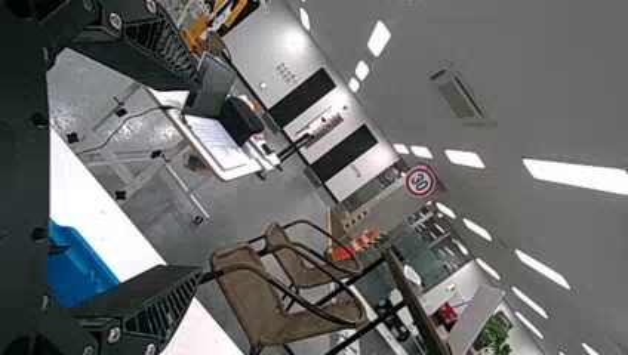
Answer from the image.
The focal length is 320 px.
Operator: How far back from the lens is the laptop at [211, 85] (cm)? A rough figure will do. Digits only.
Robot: 122
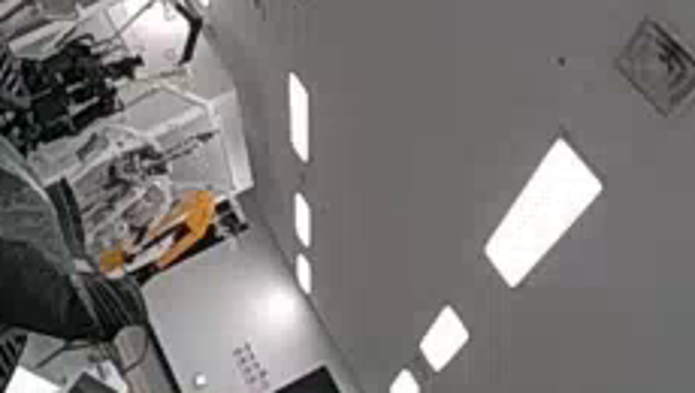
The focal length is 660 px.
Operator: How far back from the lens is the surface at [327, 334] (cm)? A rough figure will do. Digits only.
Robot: 865
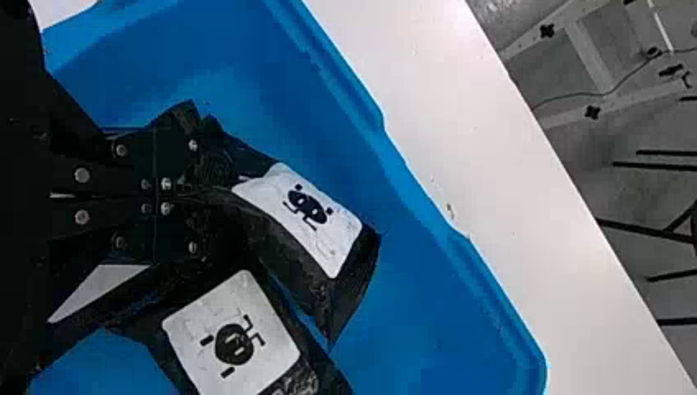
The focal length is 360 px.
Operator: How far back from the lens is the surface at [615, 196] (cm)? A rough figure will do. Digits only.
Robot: 156
